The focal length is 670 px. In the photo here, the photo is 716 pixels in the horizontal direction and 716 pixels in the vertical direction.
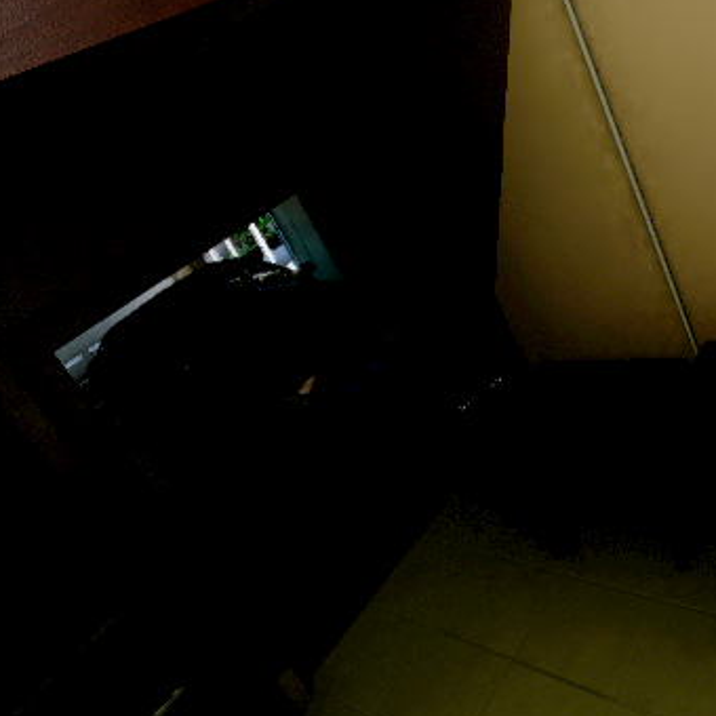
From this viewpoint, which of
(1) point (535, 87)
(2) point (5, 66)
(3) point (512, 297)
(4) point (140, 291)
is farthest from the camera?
(3) point (512, 297)

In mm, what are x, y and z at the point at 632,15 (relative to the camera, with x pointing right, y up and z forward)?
(998, 1243, 2291)

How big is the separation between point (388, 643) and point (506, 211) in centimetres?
226

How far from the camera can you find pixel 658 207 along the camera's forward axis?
269cm

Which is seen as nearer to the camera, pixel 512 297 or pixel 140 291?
pixel 140 291

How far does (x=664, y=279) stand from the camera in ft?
9.43

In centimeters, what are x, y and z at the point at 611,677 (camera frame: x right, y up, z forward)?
(104, -128, 279)

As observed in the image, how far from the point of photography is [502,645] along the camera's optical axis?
3.18m

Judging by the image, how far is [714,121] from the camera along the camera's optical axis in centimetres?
233

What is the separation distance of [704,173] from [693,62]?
0.43 meters

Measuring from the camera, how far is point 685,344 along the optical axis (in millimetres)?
3014

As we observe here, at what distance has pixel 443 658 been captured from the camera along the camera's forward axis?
330 cm

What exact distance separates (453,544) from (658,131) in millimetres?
2473

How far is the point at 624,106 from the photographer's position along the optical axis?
8.25 ft

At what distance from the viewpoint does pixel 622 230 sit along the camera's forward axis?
9.39 ft

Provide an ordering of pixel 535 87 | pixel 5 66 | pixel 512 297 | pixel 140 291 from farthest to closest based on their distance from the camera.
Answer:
pixel 512 297 > pixel 140 291 > pixel 535 87 > pixel 5 66

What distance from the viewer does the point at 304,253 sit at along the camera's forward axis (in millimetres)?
7644

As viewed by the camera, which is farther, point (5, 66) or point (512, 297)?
point (512, 297)

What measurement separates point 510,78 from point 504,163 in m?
0.40

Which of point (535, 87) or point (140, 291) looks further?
point (140, 291)

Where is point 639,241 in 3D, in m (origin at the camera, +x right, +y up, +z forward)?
(1.23, 0.52, 2.84)

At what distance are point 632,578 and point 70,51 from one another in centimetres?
302

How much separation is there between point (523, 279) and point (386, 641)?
1.99m
